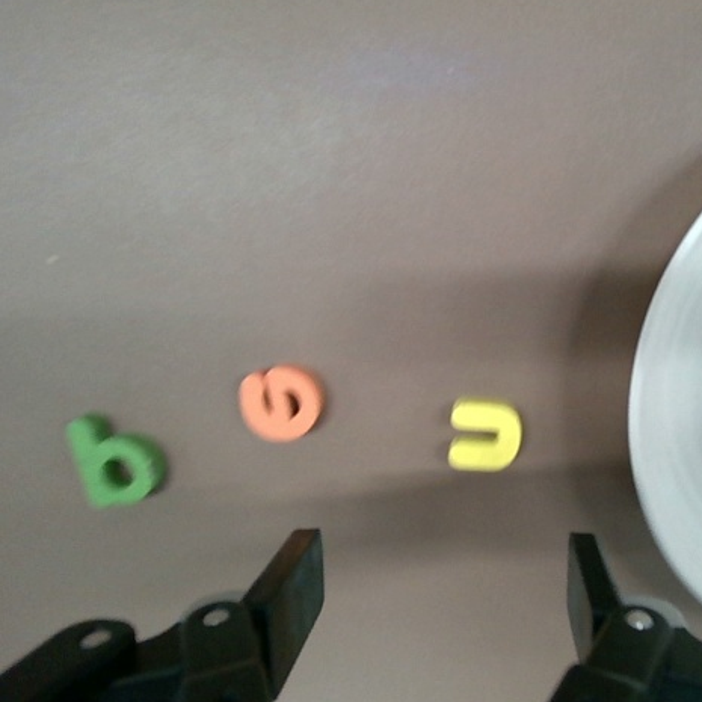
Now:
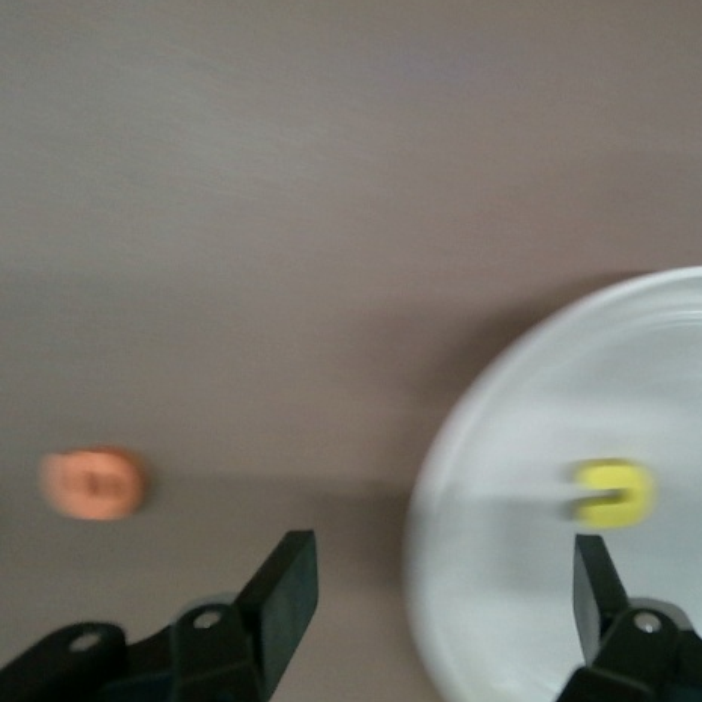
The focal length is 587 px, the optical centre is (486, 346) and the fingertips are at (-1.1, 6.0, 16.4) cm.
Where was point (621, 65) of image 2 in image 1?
out of view
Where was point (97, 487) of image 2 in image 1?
[270, 403]
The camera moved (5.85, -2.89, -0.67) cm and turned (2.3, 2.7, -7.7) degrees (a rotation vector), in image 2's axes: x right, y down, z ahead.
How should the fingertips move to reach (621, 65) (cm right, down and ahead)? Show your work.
Match in image 1: out of view, so can't triangulate
Depth ≈ 19.2 cm
Right of the camera = (x − centre x) × depth ÷ focal length = (621 − 486) × 19.2 ÷ 587 = 4.4 cm
Down from the camera = (y − centre y) × depth ÷ focal length = (65 − 346) × 19.2 ÷ 587 = -9.2 cm
Offset = (right, down, depth) − fingertips = (4.4, -9.2, 19.2) − (-1.1, 6.0, 16.4) = (5.5, -15.2, 2.8) cm
Between the fingers? no
